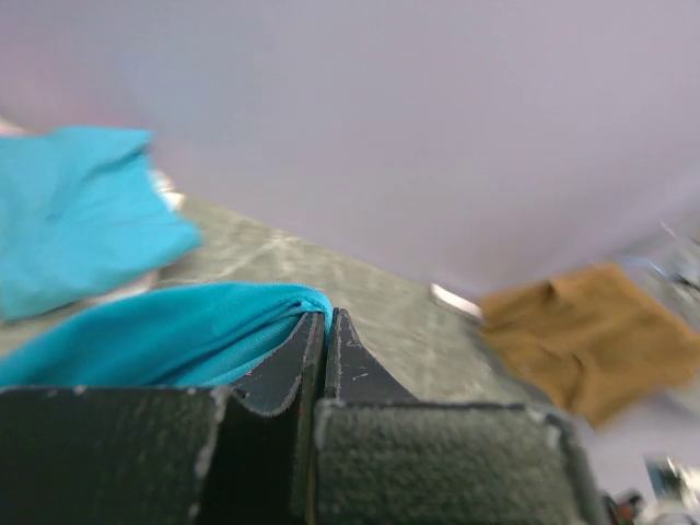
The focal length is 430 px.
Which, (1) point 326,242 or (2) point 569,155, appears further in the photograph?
(1) point 326,242

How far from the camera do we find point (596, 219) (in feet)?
2.440

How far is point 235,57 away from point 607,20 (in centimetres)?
43.9

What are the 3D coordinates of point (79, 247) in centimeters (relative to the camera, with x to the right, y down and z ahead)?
(-29.4, -1.9, 46.4)

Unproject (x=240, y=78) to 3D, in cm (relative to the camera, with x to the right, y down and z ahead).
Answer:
(-13.6, -23.4, 53.3)

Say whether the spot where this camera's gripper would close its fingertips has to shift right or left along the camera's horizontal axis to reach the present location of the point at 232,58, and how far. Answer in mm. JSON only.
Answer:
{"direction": "left", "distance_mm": 134}

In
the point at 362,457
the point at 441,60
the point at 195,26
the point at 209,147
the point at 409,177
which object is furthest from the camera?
the point at 409,177

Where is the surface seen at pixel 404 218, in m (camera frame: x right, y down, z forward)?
(0.095, -0.080, 0.731)

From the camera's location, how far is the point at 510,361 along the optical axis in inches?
31.34

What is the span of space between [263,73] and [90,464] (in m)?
0.567

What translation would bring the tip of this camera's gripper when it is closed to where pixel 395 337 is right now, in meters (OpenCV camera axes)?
(0.088, 0.109, 0.605)

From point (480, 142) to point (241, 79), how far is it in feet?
1.120

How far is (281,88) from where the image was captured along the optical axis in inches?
21.46

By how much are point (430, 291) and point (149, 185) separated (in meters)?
0.561

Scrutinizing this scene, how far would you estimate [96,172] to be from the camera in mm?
510

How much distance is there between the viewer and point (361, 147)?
0.618m

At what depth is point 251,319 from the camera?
0.516 feet

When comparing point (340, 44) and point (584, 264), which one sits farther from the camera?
point (584, 264)

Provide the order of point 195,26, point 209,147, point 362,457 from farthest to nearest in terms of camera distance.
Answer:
1. point 209,147
2. point 195,26
3. point 362,457

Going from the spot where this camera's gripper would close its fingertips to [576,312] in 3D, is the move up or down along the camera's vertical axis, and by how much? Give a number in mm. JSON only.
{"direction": "down", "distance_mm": 60}

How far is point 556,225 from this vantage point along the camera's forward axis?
29.71 inches

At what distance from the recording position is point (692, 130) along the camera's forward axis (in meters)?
0.607

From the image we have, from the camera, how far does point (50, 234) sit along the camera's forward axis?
1.491 feet

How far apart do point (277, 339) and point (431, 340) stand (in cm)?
68.8

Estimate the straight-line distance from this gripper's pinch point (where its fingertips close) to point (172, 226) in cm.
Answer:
42.8

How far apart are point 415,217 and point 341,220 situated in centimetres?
12.5

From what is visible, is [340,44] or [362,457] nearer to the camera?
[362,457]
